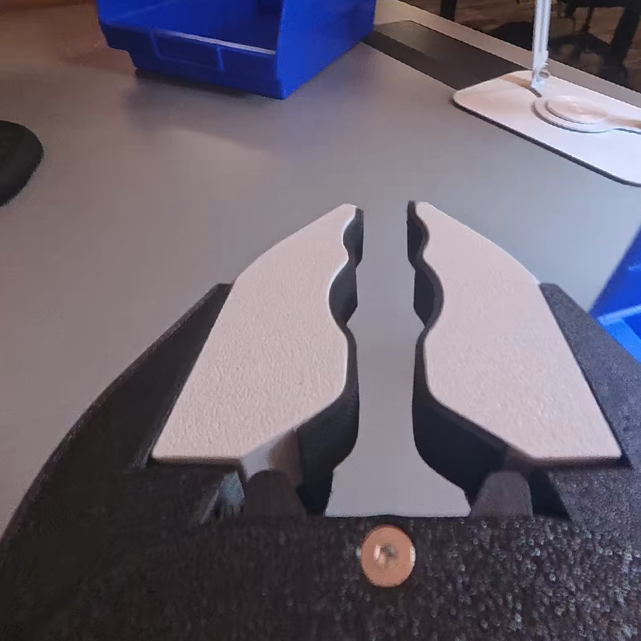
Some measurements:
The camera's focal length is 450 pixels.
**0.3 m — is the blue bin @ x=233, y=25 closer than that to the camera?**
no

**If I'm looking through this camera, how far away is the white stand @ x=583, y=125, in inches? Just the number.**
15.3

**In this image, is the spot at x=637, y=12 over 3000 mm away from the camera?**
no

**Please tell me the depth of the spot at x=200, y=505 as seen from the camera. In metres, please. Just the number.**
0.066

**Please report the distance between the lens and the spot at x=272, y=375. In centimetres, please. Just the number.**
8.0

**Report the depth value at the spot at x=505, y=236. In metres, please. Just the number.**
0.300

